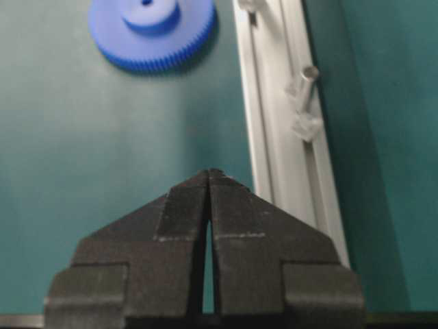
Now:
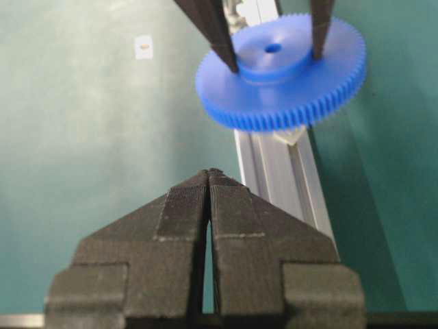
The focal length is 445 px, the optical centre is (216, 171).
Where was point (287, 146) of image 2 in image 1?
[302, 141]
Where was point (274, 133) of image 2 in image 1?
[289, 127]
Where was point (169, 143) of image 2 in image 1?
[179, 129]
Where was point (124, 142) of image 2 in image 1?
[132, 127]
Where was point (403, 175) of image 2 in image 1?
[418, 173]
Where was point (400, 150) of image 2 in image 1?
[417, 145]
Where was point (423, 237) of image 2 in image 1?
[435, 238]
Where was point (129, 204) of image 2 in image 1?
[138, 194]
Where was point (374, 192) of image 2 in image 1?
[387, 190]
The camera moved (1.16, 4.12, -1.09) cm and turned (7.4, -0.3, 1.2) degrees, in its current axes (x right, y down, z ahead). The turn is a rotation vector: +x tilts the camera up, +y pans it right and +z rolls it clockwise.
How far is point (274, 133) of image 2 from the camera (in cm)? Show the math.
Match in image 1: (289, 127)
Lens distortion: small
With the camera's turn undone = (289, 127) rotated by (-7.4, 0.3, -1.2) degrees = (291, 183)
Disparity in y = 183 - 133 = 50 px
Pixels from centre = 183 - 171 = 12 px
Depth = (focal length × move down - pixels from centre × move ahead) / disparity = (445 × 4.12 - 12 × (-1.09)) / 50 = (1833.4 - (-13.08)) / 50 = 1846.48 / 50 = 36.9 cm
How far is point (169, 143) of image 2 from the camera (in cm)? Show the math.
Match in image 1: (179, 129)
Lens distortion: small
With the camera's turn undone = (179, 129) rotated by (-7.4, 0.3, -1.2) degrees = (181, 187)
Disparity in y = 187 - 143 = 44 px
Pixels from centre = 187 - 171 = 16 px
Depth = (focal length × move down - pixels from centre × move ahead) / disparity = (445 × 4.12 - 16 × (-1.09)) / 44 = (1833.4 - (-17.44)) / 44 = 1850.84 / 44 = 42.1 cm
